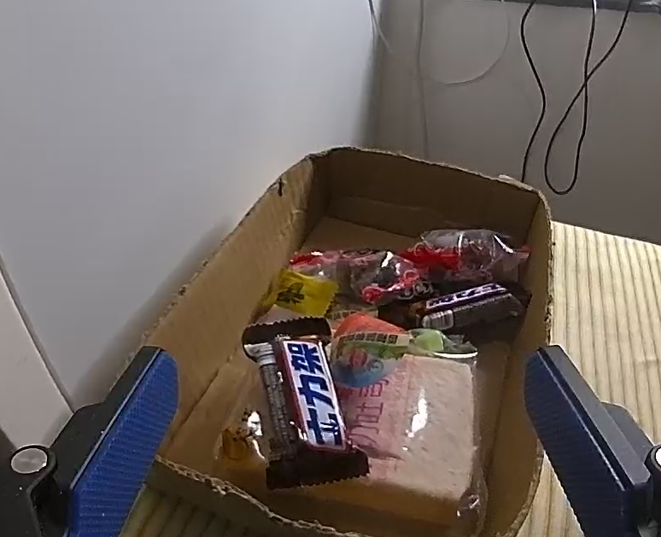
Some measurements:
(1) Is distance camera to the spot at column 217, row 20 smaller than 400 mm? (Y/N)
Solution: Y
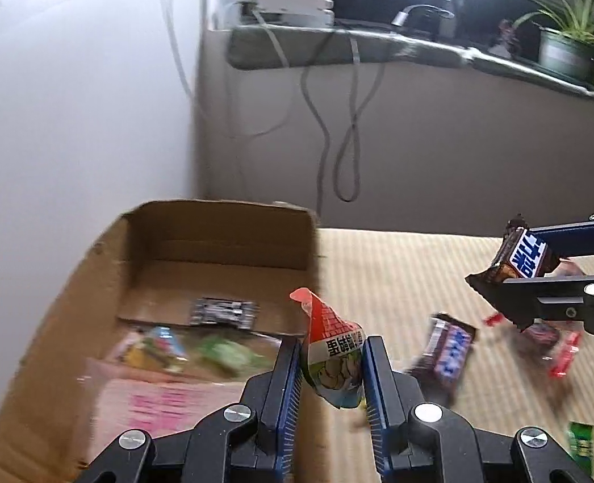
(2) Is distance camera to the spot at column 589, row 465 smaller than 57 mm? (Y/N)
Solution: N
